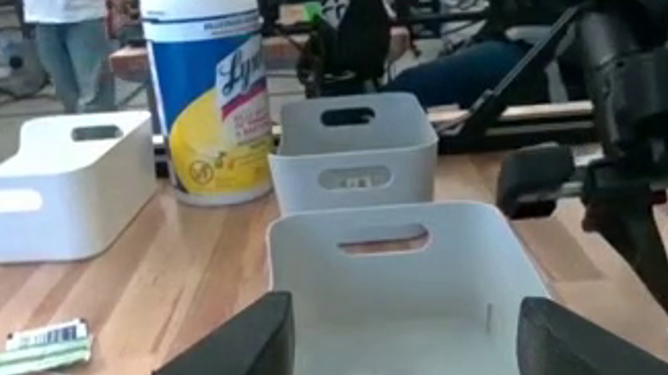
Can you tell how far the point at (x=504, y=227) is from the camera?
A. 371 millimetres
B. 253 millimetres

A

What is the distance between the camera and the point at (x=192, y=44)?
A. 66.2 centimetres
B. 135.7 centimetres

A

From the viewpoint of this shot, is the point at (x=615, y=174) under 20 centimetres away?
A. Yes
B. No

B

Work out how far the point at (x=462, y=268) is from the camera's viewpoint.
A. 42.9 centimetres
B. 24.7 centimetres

A

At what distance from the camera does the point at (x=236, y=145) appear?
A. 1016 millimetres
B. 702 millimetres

B

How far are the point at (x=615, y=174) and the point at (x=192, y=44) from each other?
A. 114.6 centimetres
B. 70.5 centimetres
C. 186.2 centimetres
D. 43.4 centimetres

D

